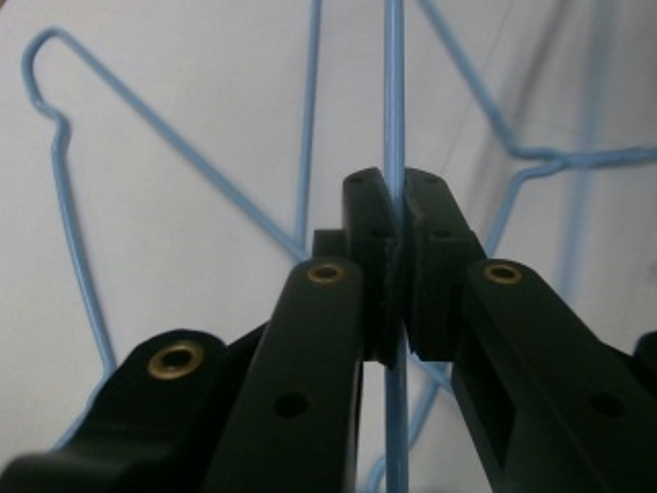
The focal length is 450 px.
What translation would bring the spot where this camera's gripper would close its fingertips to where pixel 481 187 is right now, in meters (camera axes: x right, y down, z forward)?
(0.058, -0.022, 0.093)

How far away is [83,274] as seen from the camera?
22.8cm

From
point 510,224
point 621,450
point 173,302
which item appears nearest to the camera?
point 621,450

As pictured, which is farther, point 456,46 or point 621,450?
point 456,46

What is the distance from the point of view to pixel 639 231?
0.593 ft

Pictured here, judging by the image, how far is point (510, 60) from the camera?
21.5cm

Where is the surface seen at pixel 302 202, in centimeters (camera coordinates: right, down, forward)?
(-1.2, -2.1, 21.6)

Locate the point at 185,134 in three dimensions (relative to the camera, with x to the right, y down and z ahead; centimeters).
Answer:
(-7.5, -5.9, 24.1)

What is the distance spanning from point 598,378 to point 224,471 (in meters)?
0.047

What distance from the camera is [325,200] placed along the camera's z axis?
214 millimetres

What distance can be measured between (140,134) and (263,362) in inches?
8.70

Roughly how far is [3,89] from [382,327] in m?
0.296

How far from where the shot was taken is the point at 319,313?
0.232 ft

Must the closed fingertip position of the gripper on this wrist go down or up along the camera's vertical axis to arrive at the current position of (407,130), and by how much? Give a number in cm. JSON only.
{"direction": "up", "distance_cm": 5.2}

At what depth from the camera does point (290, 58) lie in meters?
0.242

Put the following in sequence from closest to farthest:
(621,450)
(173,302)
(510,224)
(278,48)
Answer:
1. (621,450)
2. (510,224)
3. (173,302)
4. (278,48)

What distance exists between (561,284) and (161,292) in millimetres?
182

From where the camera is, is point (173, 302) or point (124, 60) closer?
point (173, 302)

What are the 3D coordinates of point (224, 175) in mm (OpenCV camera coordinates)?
(-52, -36, 229)

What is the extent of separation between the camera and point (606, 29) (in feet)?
0.687

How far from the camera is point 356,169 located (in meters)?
0.216

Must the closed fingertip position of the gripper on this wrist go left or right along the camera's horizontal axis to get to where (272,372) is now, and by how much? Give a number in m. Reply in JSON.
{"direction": "left", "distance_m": 0.020}

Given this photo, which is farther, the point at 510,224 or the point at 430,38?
the point at 430,38

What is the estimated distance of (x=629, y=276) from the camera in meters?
0.177

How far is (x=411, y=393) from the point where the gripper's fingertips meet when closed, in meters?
0.102

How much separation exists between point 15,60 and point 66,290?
0.156 meters

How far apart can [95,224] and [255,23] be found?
140 mm
